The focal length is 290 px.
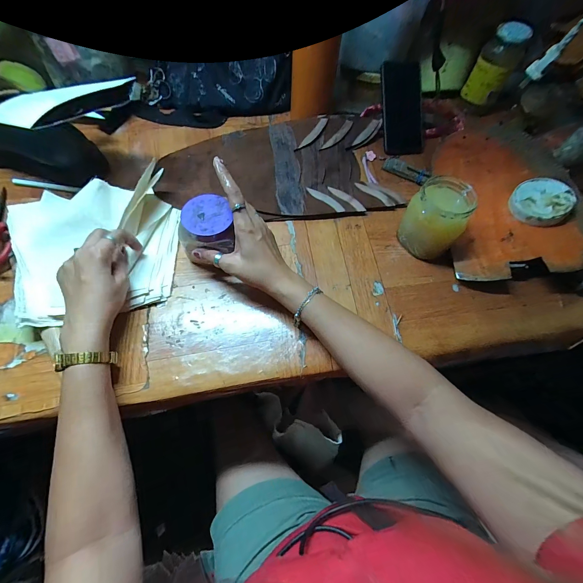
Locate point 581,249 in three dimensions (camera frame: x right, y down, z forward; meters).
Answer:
(0.417, -0.061, 0.412)

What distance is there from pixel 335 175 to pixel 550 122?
0.443 metres

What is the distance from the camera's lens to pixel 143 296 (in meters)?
0.396

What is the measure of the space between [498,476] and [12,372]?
54.5 centimetres

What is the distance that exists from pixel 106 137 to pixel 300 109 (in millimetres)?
371

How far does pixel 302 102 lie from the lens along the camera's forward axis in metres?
0.555

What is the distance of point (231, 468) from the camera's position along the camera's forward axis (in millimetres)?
557

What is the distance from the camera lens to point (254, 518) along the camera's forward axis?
47.5cm

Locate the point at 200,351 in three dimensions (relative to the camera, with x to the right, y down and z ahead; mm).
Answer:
(-122, 81, 383)

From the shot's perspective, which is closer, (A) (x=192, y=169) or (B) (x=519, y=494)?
(B) (x=519, y=494)

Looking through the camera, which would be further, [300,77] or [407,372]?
[300,77]

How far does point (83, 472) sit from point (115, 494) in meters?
0.039

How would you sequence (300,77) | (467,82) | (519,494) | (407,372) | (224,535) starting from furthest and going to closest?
(467,82) → (300,77) → (224,535) → (407,372) → (519,494)

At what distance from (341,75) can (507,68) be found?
328 millimetres

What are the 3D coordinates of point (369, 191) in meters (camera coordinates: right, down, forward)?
(0.140, -0.179, 0.513)

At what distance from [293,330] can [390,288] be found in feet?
0.526

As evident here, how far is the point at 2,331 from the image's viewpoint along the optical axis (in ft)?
1.240

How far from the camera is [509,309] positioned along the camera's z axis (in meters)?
0.422

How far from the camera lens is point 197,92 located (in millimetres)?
559

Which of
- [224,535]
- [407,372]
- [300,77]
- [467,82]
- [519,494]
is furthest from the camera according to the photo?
[467,82]

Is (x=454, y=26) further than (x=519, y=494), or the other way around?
(x=454, y=26)

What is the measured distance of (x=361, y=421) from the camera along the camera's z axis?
0.580 metres

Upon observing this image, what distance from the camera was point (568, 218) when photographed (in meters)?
0.434
